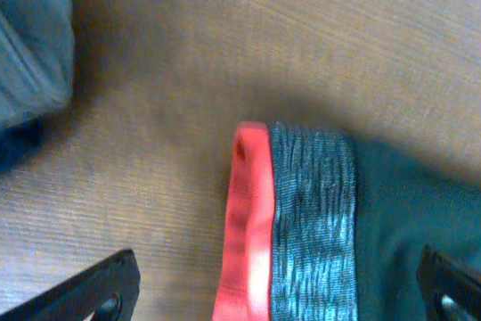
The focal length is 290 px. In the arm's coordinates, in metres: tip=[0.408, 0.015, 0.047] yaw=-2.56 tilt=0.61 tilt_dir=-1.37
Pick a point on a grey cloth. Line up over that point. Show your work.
Grey cloth: at (33, 23)
Going straight down, the gripper lands at: (268, 253)
Error right in the picture ~ -0.080 m
Error up in the picture ~ 0.077 m
Picture right, in the arm's axes = (cos(yaw), sin(yaw)) = (cos(-2.56), sin(-2.56)) = (-0.836, -0.549)
Picture up, in the arm's axes = (-sin(yaw), cos(yaw)) = (0.549, -0.836)
Move = error right * picture right + error up * picture up = -0.080 * (-0.836, -0.549) + 0.077 * (0.549, -0.836) = (0.109, -0.020) m
New position = tip + move = (0.408, 0.015) + (0.109, -0.020) = (0.517, -0.005) m
Distance to move = sqrt(0.109**2 + (-0.020)**2) = 0.111 m
Lined up already (within 0.02 m)? 0.111 >= 0.02, so no
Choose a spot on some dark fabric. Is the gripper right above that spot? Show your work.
Dark fabric: at (313, 285)
Going straight down, the gripper lands at: (268, 253)
Error right in the picture ~ 0.020 m
Error up in the picture ~ -0.014 m
Picture right, in the arm's axes = (cos(yaw), sin(yaw)) = (cos(-2.56), sin(-2.56)) = (-0.836, -0.549)
Picture up, in the arm's axes = (-sin(yaw), cos(yaw)) = (0.549, -0.836)
Move = error right * picture right + error up * picture up = 0.020 * (-0.836, -0.549) + (-0.014) * (0.549, -0.836) = (-0.024, 0.001) m
New position = tip + move = (0.408, 0.015) + (-0.024, 0.001) = (0.384, 0.016) m
Distance to move = sqrt((-0.024)**2 + 0.001**2) = 0.024 m
Lined up (within 0.02 m)? 0.024 >= 0.02, so no
